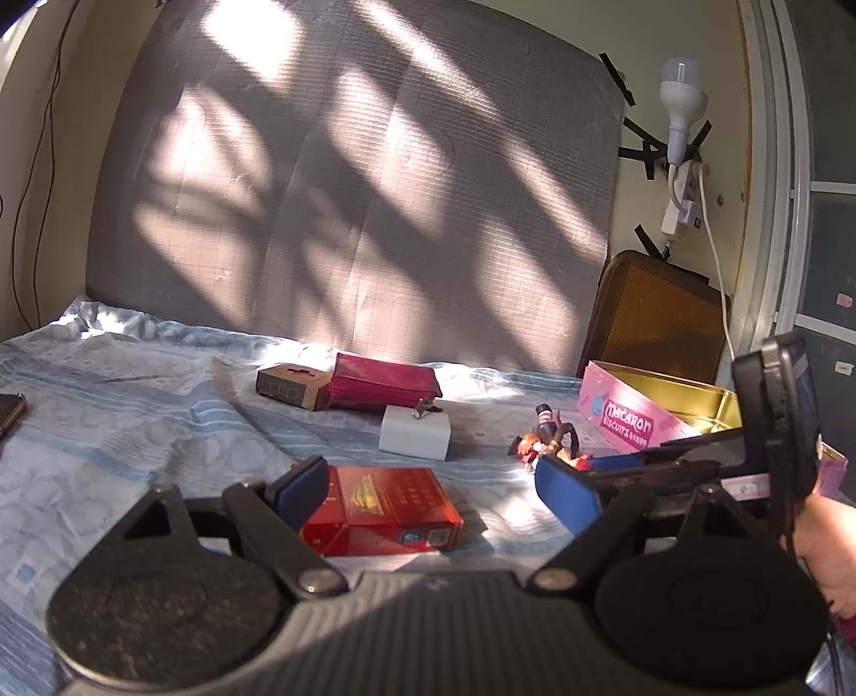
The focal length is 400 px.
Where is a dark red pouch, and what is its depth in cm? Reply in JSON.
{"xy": [361, 383], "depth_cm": 33.0}
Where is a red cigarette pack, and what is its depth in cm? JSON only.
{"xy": [373, 511], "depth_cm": 19.5}
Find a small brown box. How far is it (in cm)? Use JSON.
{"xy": [298, 385], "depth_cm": 34.7}
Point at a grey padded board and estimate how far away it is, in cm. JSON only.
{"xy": [394, 180], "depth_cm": 47.3}
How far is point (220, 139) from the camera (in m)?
0.401
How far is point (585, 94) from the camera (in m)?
0.485
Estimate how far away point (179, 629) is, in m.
0.041
